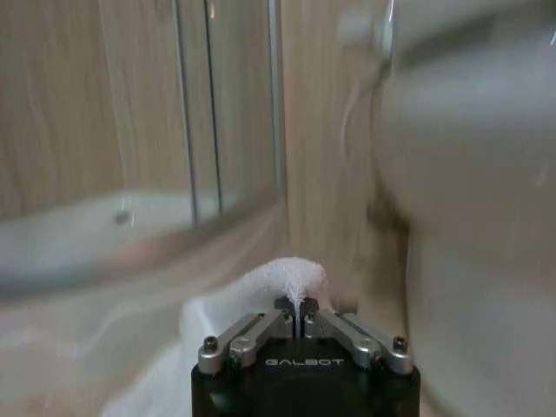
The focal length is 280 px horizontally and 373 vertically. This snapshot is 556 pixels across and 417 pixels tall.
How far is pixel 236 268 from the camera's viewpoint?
79.8cm

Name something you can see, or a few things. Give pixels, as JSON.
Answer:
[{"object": "towel", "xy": [283, 277]}]

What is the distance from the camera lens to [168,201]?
45.41 inches
